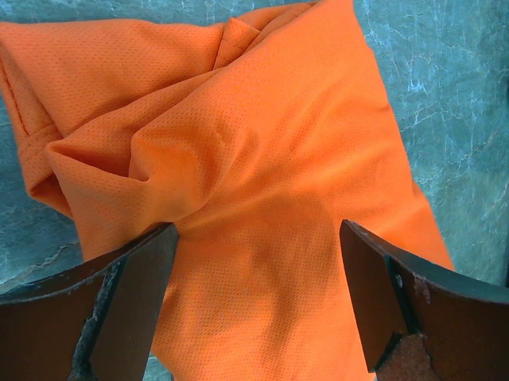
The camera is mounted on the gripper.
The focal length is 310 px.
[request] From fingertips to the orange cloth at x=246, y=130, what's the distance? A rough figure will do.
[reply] The fingertips are 5 centimeters from the orange cloth at x=246, y=130.
